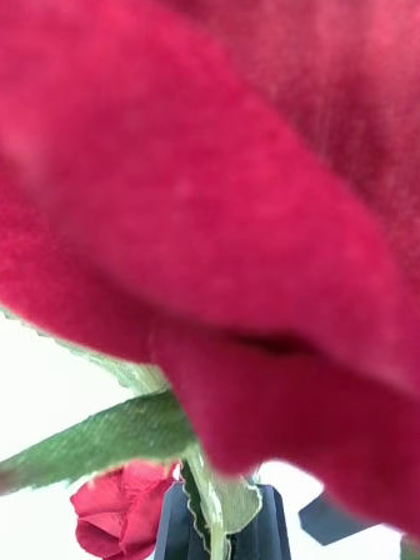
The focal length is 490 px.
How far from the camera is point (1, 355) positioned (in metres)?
0.451

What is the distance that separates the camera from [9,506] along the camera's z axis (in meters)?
0.359

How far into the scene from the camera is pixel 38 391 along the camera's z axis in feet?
1.429

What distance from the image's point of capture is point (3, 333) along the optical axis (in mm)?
471

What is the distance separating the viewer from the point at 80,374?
0.464m

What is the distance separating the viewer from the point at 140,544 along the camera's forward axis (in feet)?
1.060
